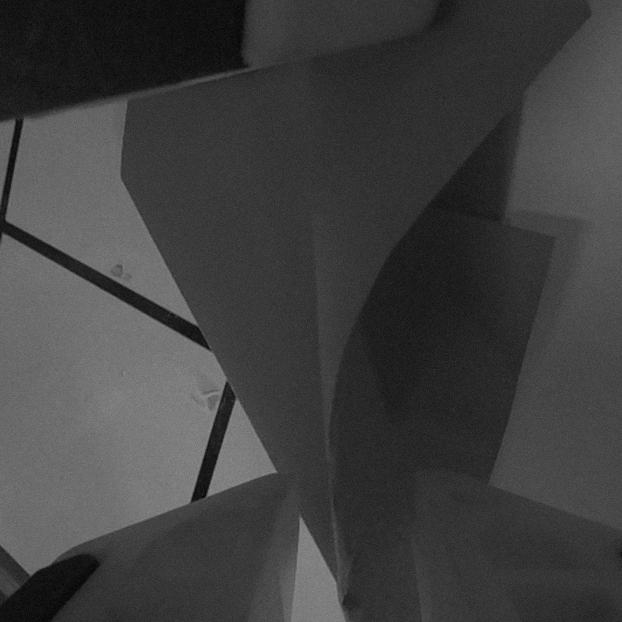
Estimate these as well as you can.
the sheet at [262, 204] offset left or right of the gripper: Left by 2.0 cm.
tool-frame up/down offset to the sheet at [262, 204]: Up by 4.0 cm.
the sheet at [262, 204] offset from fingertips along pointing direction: 4.5 cm.
